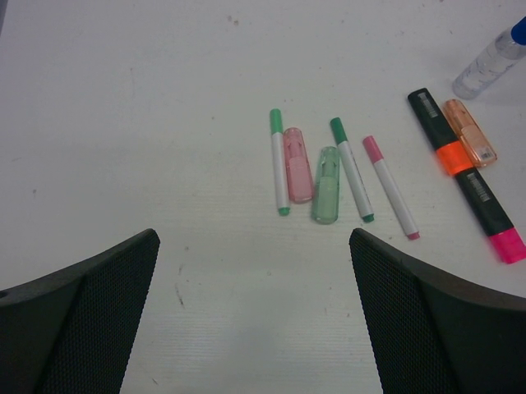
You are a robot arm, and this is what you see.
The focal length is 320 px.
Straight-line range from the fingertips to the blue-capped bottle at (503, 53): 0.321 m.
Straight-line range from the fingertips to the pink highlighter at (297, 162): 0.217 m.
Straight-line range from the fingertips to the green highlighter at (325, 201): 0.206 m.
